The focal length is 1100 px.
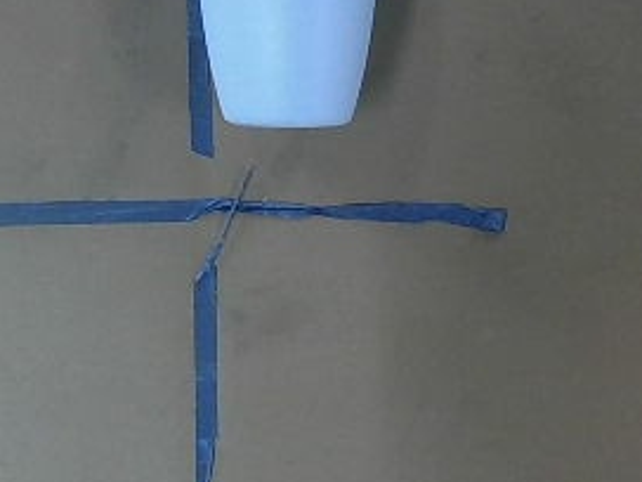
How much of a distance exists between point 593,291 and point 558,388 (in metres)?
0.05

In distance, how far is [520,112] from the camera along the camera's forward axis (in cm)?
49.0

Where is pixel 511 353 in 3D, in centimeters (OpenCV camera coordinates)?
(8.6, 5.1, 49.6)

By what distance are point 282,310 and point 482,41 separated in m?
0.15

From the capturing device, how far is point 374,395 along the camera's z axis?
0.49m

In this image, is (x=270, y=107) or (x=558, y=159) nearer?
(x=270, y=107)

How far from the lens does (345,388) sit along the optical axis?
1.610 feet

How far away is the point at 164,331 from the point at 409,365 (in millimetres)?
110

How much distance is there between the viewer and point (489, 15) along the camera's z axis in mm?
486

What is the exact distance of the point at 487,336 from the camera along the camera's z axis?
49.5 centimetres

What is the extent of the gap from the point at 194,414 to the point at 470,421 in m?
0.12

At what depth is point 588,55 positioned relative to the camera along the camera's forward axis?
1.611ft

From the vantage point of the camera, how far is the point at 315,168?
484 mm

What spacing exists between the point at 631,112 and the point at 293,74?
0.17 metres

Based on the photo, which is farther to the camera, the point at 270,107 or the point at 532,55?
the point at 532,55

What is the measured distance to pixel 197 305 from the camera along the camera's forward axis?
48.3cm

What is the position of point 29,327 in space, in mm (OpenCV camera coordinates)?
(-126, 37, 477)

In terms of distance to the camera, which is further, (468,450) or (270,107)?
(468,450)

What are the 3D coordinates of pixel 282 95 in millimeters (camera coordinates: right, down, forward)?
(-15, -56, 422)

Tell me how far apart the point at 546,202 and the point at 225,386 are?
0.17 meters

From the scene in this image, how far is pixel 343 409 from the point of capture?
491mm
